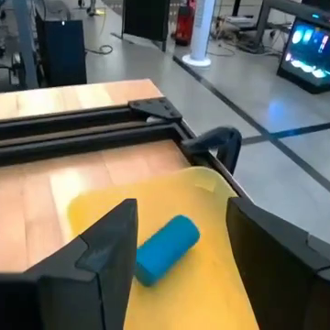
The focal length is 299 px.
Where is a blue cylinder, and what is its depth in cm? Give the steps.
Pixel: (167, 248)
Endpoints: (152, 235), (177, 263)
Size in pixels = √((177 - 152)² + (263 - 235)²) = 38 px
Physical size ≈ 3.0 cm
Depth = focal length × physical size / size in pixels = 299 × 3.0 / 38 = 23.6 cm
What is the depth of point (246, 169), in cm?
170.5
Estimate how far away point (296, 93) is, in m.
2.561
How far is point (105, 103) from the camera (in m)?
0.470
